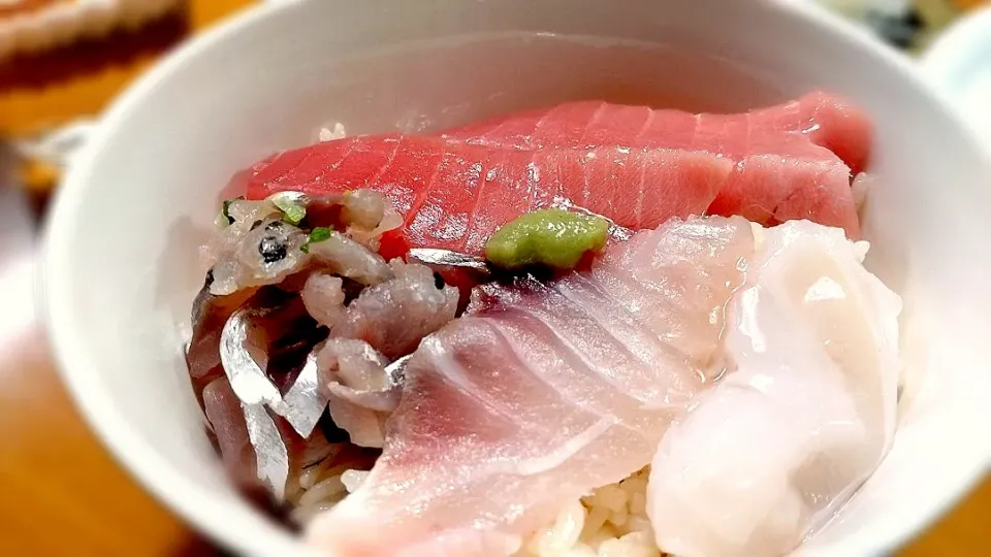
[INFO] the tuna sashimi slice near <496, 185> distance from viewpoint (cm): 18.0
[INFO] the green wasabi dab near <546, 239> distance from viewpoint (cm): 16.6
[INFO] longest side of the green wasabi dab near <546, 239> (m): 0.017
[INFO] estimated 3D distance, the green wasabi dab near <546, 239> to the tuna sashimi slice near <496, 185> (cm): 1.8
